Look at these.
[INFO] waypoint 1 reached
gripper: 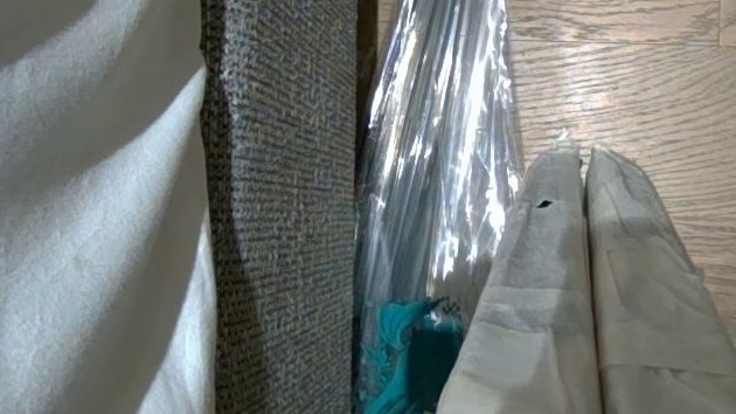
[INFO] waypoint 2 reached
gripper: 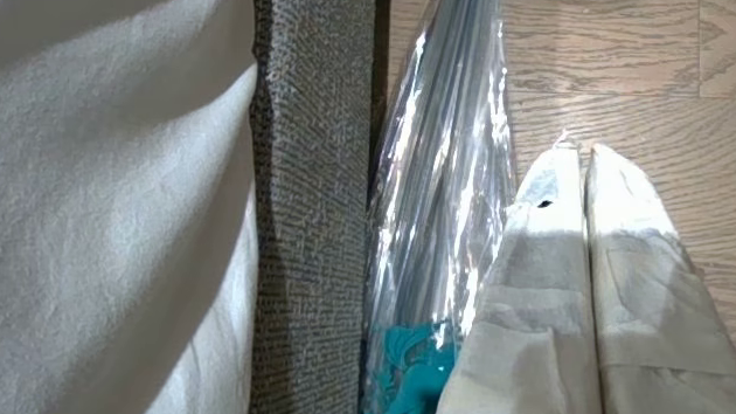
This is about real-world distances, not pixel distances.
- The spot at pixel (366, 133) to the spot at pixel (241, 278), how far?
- Approximately 24.0 centimetres.
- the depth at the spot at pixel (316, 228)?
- Approximately 39.9 centimetres.
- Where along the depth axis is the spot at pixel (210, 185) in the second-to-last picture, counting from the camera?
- Approximately 29.3 centimetres.
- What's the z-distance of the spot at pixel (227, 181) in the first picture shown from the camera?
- Approximately 29.9 centimetres.
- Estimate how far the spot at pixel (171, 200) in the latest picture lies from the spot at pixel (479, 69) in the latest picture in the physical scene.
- Approximately 42.1 centimetres.
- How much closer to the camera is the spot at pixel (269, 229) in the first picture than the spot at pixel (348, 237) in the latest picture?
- 14.5 centimetres.
